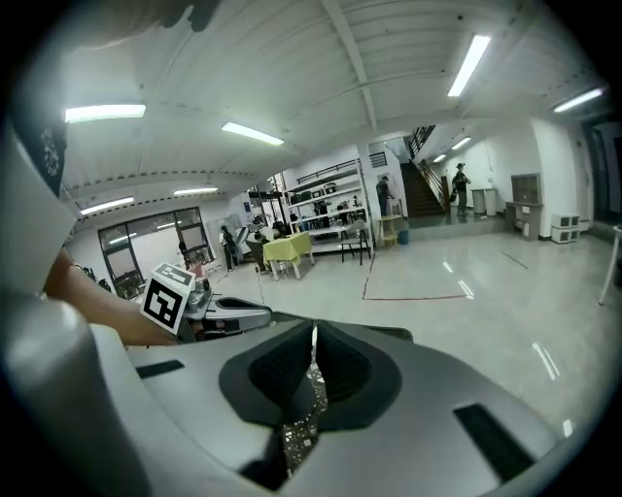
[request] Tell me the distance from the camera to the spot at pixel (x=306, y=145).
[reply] 10.8 feet
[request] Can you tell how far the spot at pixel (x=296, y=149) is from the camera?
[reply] 10.7 feet
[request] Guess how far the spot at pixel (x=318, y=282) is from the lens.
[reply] 7.7 feet
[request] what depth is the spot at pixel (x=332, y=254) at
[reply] 11.9 feet
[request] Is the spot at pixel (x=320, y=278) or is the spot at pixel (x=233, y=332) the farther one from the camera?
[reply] the spot at pixel (x=320, y=278)
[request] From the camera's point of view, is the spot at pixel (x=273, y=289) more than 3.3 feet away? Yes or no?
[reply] yes
